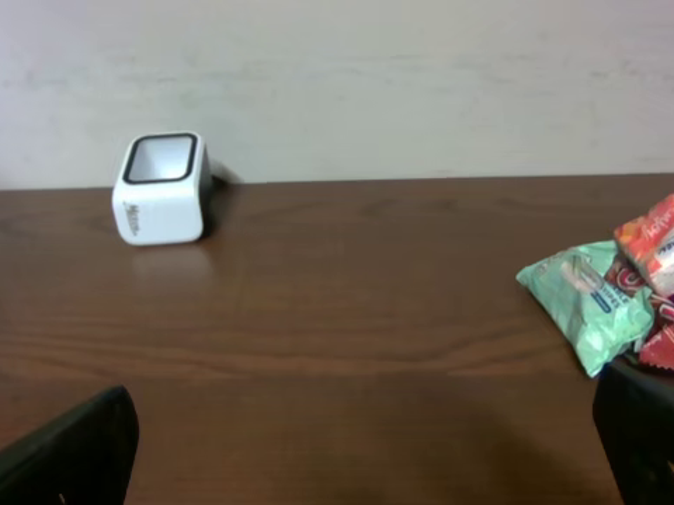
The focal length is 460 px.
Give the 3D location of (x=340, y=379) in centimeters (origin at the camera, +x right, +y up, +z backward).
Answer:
(0.3, -8.9, -31.9)

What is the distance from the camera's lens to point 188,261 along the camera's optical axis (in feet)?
1.524

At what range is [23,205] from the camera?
601 millimetres

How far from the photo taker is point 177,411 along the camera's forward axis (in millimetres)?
303

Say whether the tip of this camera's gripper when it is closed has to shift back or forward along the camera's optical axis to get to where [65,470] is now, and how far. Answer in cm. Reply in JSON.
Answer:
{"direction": "back", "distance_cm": 1.9}

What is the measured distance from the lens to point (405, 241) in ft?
1.558

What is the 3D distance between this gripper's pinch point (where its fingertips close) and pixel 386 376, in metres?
0.232

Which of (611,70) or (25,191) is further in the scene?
(25,191)

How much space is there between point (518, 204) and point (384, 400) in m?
0.336

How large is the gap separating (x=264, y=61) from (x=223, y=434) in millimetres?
430

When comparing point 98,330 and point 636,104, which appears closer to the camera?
point 98,330

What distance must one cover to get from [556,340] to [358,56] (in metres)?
0.384

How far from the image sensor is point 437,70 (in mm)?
538

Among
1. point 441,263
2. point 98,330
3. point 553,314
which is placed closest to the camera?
point 553,314

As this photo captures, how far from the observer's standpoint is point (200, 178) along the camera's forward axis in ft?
1.611

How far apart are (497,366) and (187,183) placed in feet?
1.132

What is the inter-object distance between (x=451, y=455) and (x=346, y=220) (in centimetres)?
30.6

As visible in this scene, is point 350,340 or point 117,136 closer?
point 350,340

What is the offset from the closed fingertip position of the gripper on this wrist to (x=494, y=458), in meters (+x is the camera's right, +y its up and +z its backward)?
(0.088, -0.085, -0.165)

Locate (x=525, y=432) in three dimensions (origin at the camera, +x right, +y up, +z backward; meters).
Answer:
(0.115, -0.110, -0.273)

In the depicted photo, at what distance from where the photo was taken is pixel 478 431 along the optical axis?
10.86 inches

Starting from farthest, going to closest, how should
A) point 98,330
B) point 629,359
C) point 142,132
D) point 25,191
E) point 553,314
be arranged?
point 25,191, point 142,132, point 98,330, point 553,314, point 629,359

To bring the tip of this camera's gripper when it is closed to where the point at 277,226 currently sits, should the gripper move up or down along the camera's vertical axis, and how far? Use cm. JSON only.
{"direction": "up", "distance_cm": 6.4}

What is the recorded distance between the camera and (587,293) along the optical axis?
31.8cm

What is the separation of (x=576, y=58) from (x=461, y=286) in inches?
13.10

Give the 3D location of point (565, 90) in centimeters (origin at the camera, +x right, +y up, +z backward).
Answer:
(27.8, 19.7, -54.0)

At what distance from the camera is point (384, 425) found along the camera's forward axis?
28.4 cm
